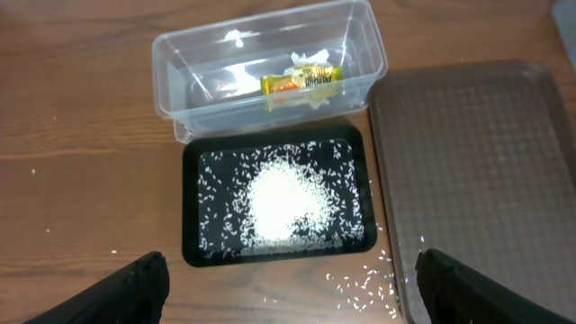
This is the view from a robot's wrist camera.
[INFO] the black tray at <230, 144> forward distance from tips along the approach axis: 14.0 inches.
[INFO] the black tray at <230, 144> horizontal side vs hand: Left.
